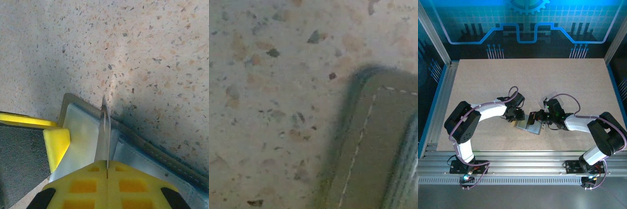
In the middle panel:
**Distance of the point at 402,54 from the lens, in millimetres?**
Around 86mm.

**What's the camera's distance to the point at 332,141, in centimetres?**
Around 8.9cm.

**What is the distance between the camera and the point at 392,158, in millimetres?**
Around 91mm.

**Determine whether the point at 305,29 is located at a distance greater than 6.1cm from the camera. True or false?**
True.

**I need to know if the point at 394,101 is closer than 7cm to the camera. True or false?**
False.

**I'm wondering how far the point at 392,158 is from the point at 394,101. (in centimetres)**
Around 1.3cm.

